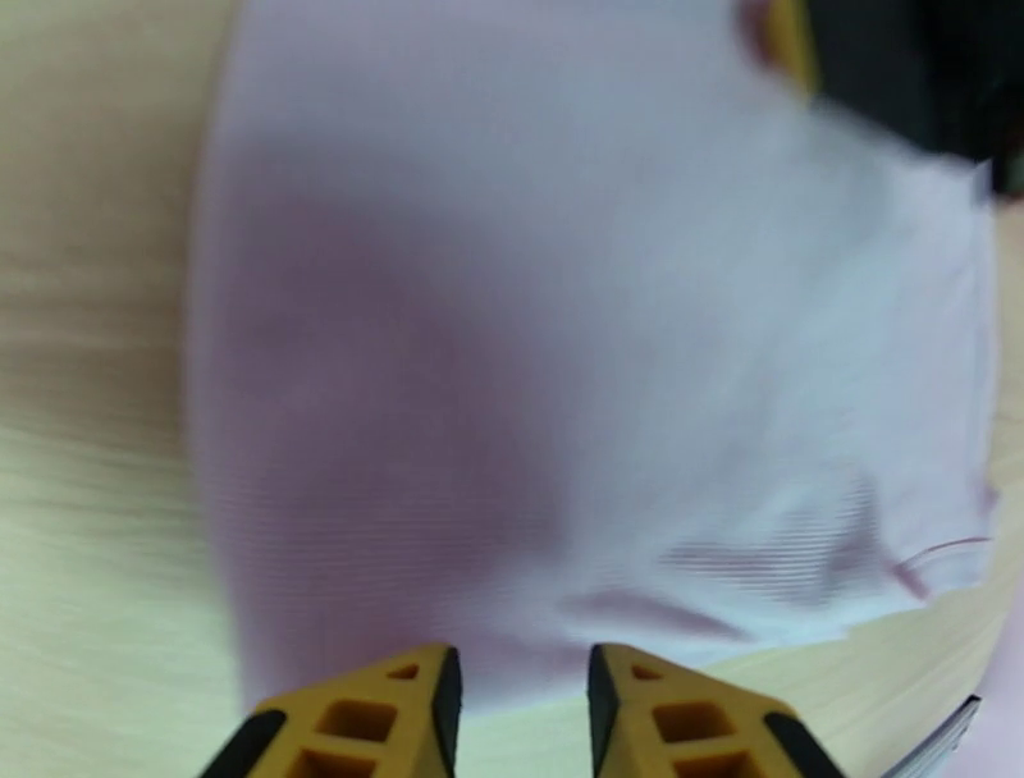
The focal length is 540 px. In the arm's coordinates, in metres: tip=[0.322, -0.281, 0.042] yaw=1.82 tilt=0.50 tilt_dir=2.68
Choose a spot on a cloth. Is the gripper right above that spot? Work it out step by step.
Cloth: pixel (588, 342)
Where the gripper would land: (477, 589)
Offset right in the picture: about 0.027 m
Offset up in the picture: about 0.058 m
Picture right, in the arm's axes = (cos(yaw), sin(yaw)) = (cos(1.82), sin(1.82)) = (-0.247, 0.969)
Picture up, in the arm's axes = (-sin(yaw), cos(yaw)) = (-0.969, -0.247)
Move = offset right * picture right + offset up * picture up = 0.027 * (-0.247, 0.969) + 0.058 * (-0.969, -0.247) = (-0.063, 0.012) m
Target = tip + move = (0.322, -0.281) + (-0.063, 0.012) = (0.259, -0.269) m
Length of the move = sqrt((-0.063)^2 + 0.012^2) = 0.064 m
Lined up (within 0.02 m)? 0.064 >= 0.02, so no
